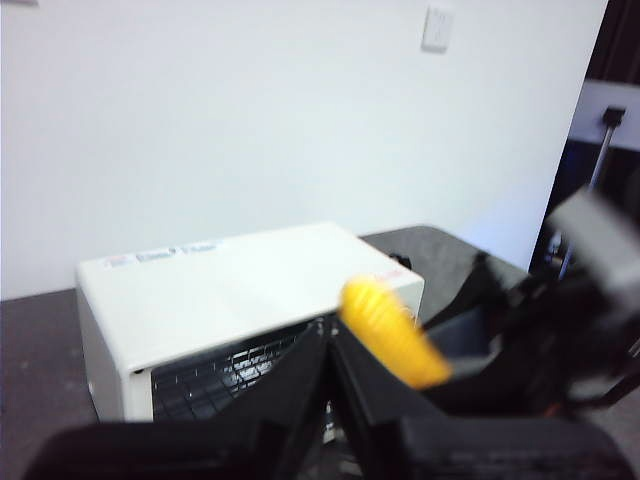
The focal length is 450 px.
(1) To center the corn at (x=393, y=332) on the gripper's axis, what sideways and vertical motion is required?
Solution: 37 millimetres right, 69 millimetres down
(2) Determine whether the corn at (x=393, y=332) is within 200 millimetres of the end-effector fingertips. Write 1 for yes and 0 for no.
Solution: 1
